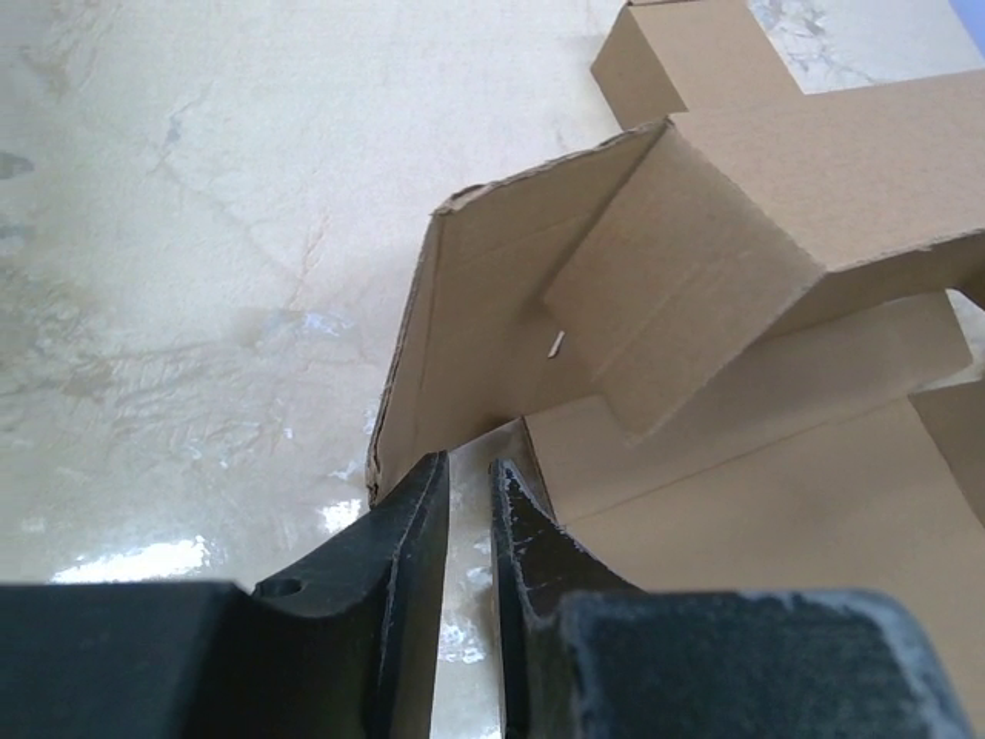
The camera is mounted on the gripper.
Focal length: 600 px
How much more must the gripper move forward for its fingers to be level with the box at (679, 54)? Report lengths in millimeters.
299 mm.

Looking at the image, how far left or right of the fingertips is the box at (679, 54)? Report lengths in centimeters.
Right: 11.7 cm.

